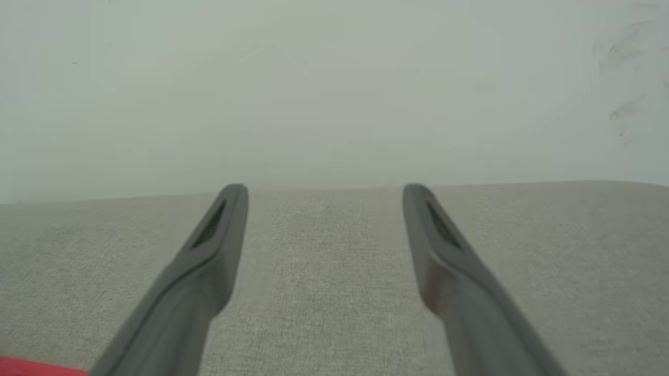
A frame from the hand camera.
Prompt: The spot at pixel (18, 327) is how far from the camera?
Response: I'd say 11.6 inches.

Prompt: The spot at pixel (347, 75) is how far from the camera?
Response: I'd say 23.4 inches.

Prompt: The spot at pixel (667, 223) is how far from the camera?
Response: I'd say 14.4 inches.

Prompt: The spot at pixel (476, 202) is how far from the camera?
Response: I'd say 16.7 inches.

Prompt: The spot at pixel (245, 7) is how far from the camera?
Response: I'd say 22.2 inches.

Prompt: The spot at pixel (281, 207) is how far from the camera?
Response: I'd say 17.4 inches.

